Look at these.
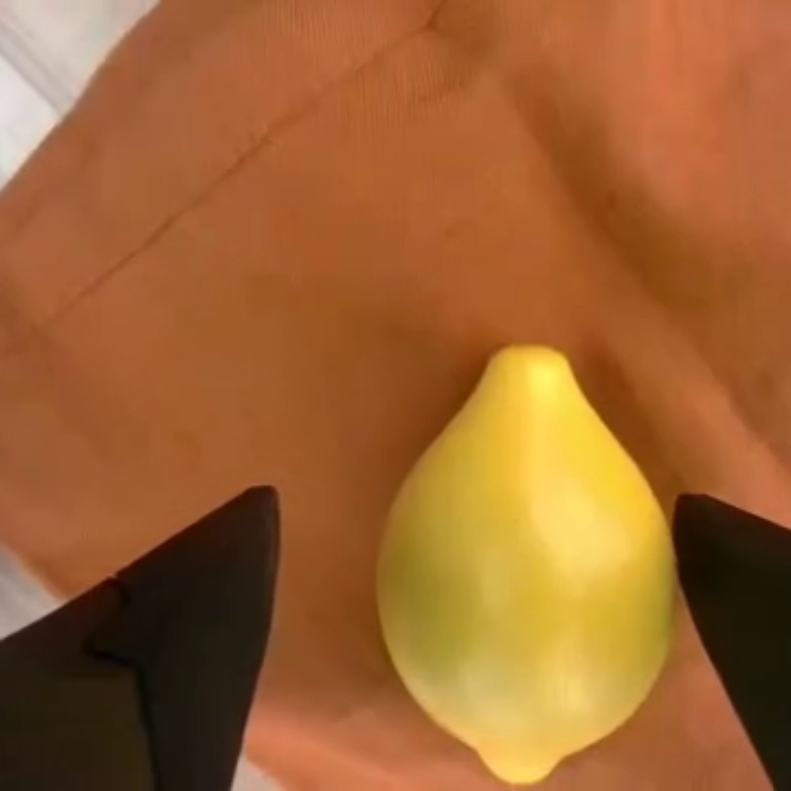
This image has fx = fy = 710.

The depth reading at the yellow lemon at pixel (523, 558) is 10 cm.
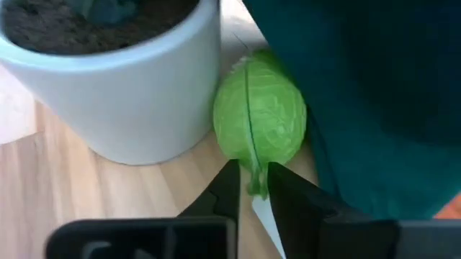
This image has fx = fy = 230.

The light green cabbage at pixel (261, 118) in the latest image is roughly 5 cm across.
